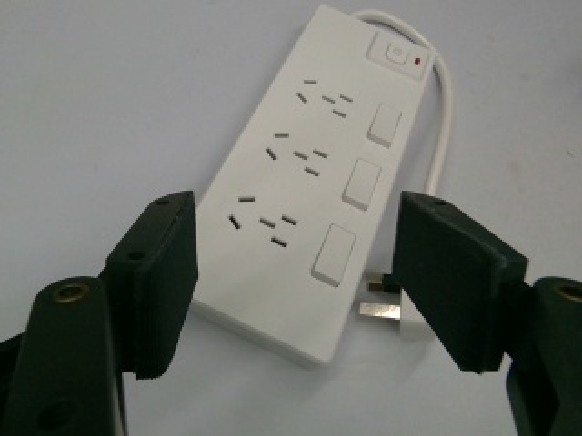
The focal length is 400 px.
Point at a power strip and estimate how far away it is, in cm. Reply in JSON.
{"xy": [291, 206], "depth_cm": 19.7}
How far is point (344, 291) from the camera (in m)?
0.183
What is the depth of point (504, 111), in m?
0.277
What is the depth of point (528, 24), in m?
0.322
